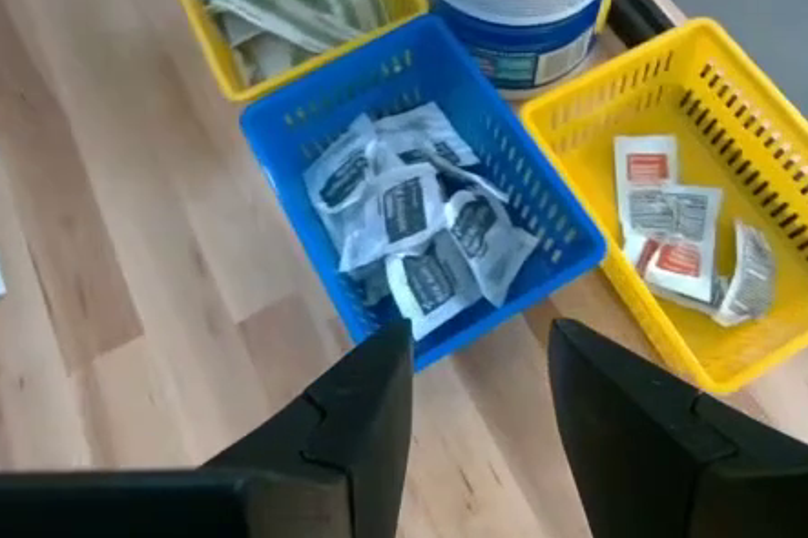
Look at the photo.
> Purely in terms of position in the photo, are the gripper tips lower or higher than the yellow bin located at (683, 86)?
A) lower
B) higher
A
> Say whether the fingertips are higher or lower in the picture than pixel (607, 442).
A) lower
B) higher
B
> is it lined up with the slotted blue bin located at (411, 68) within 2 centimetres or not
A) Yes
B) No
B
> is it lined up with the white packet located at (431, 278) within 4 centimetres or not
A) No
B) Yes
A
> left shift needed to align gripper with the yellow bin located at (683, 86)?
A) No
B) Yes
A
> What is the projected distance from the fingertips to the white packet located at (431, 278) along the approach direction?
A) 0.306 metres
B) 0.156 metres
B
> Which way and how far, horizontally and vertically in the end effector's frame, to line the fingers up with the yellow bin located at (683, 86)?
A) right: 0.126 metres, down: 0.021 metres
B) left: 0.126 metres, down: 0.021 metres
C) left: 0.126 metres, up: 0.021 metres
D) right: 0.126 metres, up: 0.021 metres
D
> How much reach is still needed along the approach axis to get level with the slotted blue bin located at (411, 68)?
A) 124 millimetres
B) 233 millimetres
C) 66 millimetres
B
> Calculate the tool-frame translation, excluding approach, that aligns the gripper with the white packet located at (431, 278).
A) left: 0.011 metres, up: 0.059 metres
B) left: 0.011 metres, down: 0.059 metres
B
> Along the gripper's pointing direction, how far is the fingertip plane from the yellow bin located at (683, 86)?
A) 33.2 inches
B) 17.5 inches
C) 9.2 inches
C
